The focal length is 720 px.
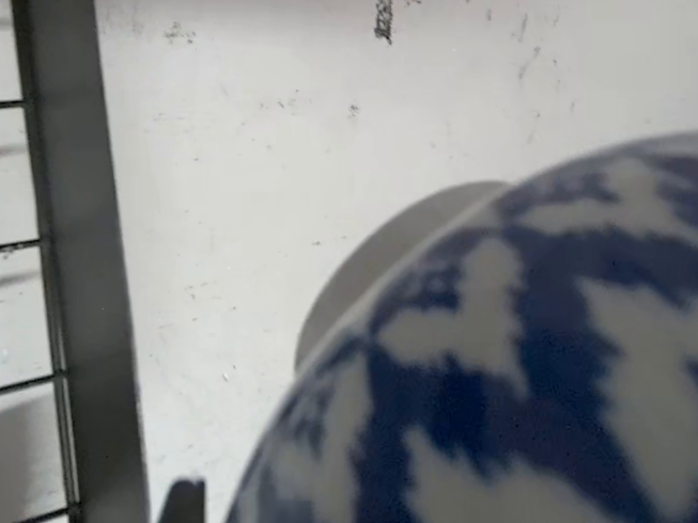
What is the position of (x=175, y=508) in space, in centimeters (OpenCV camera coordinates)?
(-2.1, 2.7, 9.1)

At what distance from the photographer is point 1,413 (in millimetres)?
215

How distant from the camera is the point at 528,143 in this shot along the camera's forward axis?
37.2 cm

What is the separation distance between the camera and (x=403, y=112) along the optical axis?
312mm

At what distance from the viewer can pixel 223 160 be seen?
0.255 meters

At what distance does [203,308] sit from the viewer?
0.259 meters

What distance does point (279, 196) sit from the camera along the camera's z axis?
274 millimetres

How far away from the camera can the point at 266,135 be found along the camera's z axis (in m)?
0.266

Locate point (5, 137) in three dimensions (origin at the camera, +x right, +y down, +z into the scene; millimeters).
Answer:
(-102, -34, 199)

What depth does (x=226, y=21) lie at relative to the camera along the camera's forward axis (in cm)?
24.6

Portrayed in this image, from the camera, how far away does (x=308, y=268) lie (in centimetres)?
28.9

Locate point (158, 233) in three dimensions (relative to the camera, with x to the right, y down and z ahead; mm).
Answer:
(-65, -9, 242)

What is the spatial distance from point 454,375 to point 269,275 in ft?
0.710
